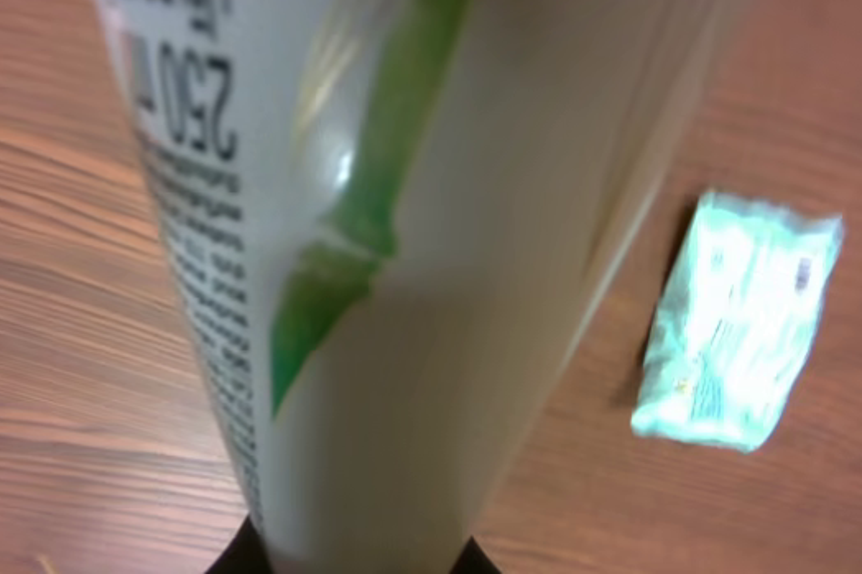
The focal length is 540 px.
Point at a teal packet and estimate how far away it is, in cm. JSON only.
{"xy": [739, 308], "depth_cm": 26.7}
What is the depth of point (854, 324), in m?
0.295
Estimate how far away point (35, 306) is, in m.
0.307
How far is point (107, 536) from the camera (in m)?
0.344
